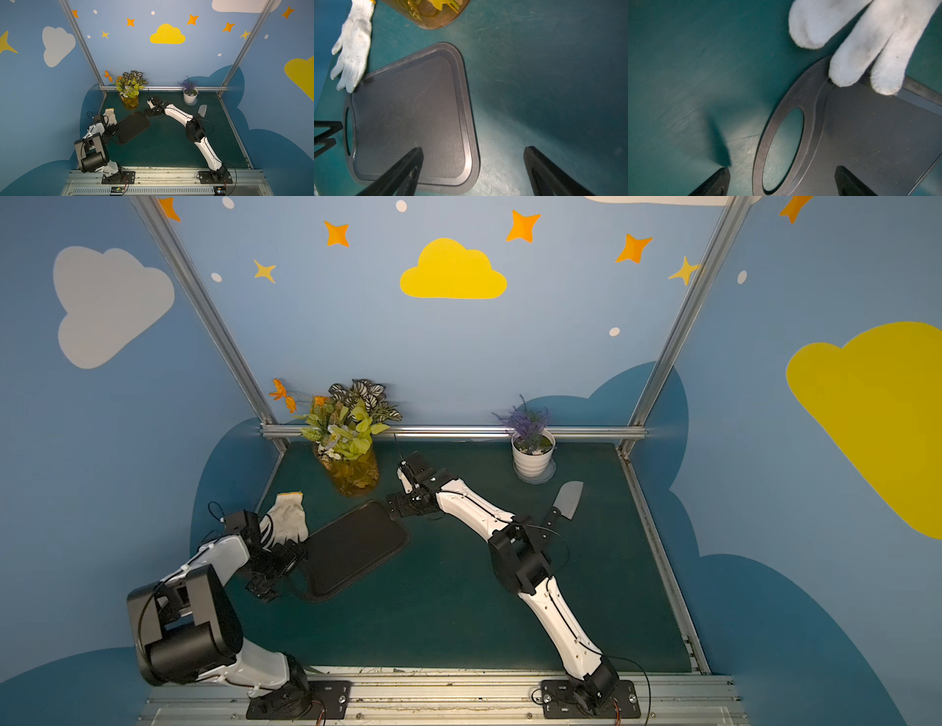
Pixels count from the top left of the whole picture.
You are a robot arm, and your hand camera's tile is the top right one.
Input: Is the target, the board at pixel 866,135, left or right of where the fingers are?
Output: Pretty sure it's right.
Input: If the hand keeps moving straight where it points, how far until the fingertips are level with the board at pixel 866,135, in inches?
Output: I'd say 1.2 inches.
